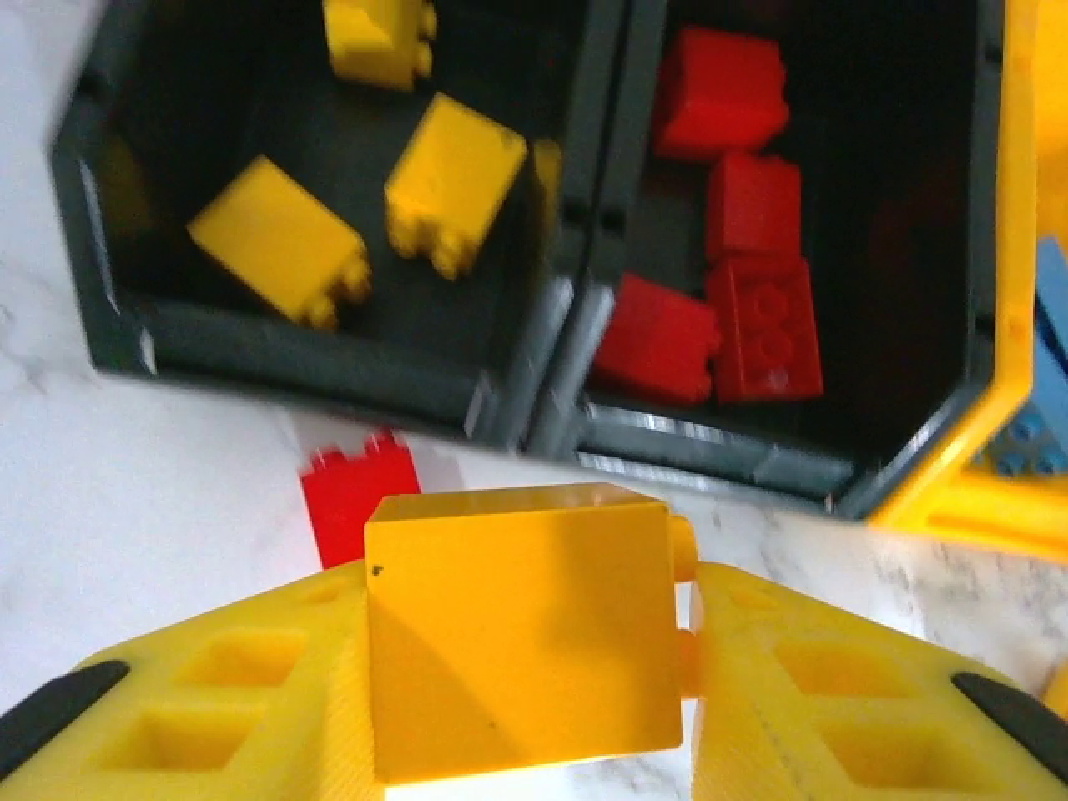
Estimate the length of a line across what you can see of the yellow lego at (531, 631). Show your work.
True size ≈ 3.9 cm
Opposite edges: (370, 643), (676, 621)
Size in the image = sqrt((676 - 370)^2 + (643 - 621)^2) = 307 px
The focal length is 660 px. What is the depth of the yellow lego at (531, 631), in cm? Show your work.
Distance = focal length * true size / size in the image = 660 * 3.9 / 307 = 8.4 cm
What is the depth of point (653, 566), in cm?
8.4
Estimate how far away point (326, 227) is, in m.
0.19
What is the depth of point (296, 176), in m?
0.23
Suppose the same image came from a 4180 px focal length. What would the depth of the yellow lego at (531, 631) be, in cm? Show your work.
Distance = focal length * true size / size in the image = 4180 * 3.9 / 307 = 53.1 cm
